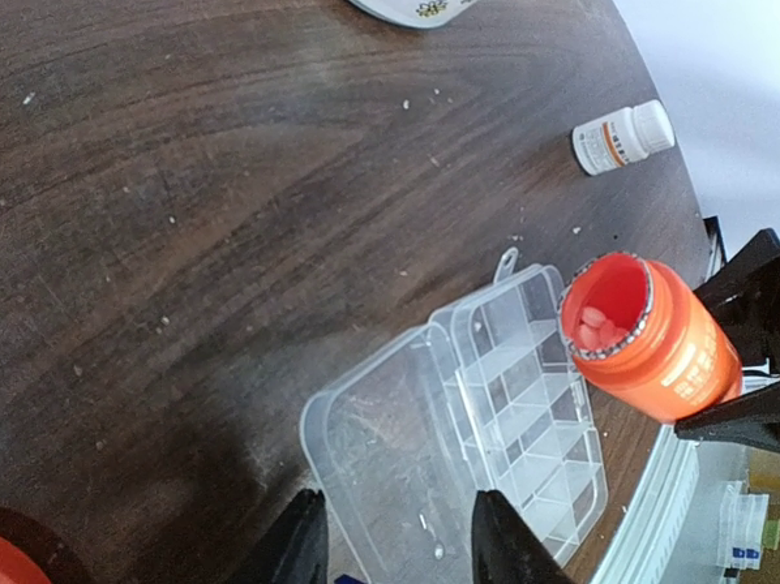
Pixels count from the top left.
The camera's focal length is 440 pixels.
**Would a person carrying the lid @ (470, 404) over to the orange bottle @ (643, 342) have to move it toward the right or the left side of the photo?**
Right.

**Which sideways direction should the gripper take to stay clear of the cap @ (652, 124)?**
Left.

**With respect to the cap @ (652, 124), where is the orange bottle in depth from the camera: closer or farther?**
Closer.

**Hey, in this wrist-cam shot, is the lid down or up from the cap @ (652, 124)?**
Down.

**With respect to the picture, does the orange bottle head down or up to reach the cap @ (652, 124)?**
Up.

